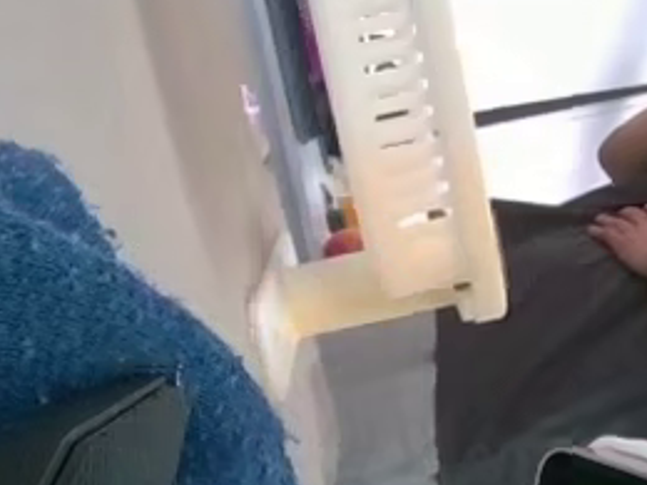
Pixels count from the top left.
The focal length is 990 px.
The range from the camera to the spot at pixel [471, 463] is 952 mm.
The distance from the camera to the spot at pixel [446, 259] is 376 mm.
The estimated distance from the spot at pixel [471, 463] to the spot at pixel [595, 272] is 233 mm.
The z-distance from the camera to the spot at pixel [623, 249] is 980 mm.
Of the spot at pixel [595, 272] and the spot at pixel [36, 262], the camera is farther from the spot at pixel [595, 272].
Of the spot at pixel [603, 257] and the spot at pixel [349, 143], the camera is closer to the spot at pixel [349, 143].
